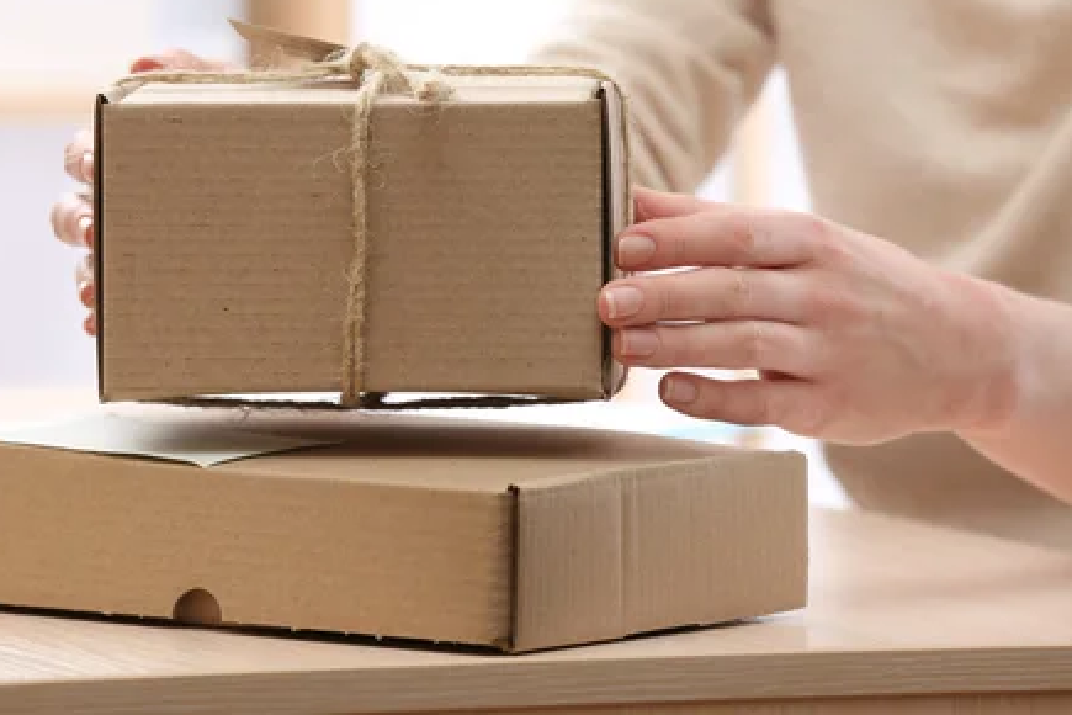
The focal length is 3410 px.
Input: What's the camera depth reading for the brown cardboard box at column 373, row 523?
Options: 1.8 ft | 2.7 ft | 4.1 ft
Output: 4.1 ft
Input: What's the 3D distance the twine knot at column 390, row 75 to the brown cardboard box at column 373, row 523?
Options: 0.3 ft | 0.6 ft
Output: 0.6 ft
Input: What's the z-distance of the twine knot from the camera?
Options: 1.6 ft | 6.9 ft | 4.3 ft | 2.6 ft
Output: 4.3 ft
